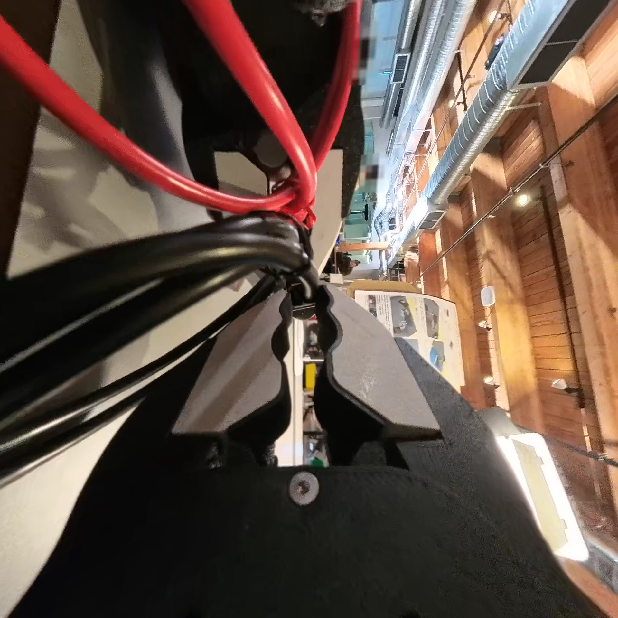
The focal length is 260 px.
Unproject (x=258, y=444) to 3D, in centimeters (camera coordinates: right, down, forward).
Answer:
(-1.4, 3.7, 7.1)

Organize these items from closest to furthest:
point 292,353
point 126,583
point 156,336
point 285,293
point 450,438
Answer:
point 126,583
point 450,438
point 285,293
point 156,336
point 292,353

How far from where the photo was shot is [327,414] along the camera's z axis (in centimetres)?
7.2

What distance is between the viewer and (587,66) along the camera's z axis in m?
2.462

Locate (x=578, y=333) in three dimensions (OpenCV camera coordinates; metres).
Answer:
(2.736, 0.253, 2.631)

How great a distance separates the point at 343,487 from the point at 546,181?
425.4cm

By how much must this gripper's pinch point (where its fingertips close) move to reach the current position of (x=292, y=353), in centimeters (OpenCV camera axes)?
(-3.8, 11.3, 46.8)

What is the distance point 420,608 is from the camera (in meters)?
0.037

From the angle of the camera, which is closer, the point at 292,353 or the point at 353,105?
the point at 353,105

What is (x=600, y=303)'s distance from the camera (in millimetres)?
2106

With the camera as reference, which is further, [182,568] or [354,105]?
[354,105]

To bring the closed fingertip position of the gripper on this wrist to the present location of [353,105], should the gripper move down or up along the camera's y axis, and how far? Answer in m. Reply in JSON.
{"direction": "up", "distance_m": 0.098}

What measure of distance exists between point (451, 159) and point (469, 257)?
1.863 meters

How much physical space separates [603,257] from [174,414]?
3.292m

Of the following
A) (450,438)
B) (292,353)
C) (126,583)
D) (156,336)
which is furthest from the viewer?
(292,353)

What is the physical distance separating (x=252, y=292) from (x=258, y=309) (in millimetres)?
23

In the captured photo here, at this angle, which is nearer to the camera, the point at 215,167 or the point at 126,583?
the point at 126,583

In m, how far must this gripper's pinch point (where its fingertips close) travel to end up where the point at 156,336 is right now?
0.088

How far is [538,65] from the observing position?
2098mm

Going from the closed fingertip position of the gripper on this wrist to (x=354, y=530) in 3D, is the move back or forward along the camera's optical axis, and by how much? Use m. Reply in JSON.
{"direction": "back", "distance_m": 0.100}

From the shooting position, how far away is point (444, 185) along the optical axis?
3.850 m

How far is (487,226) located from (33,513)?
14.686 ft

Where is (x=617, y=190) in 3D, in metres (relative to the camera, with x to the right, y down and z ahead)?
(2.663, -1.022, 2.240)

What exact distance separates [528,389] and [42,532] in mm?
4231

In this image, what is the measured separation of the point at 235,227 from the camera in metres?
0.078

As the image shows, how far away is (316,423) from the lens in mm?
2257

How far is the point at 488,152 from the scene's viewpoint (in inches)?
147.47
